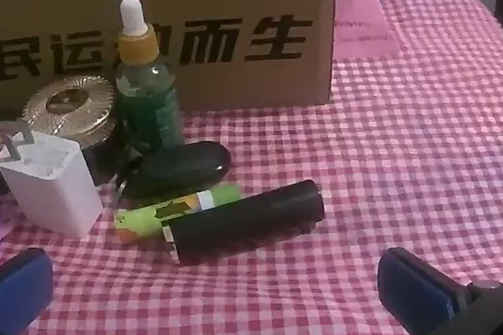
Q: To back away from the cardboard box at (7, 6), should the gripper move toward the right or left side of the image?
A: right
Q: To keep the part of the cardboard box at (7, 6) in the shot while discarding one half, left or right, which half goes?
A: right
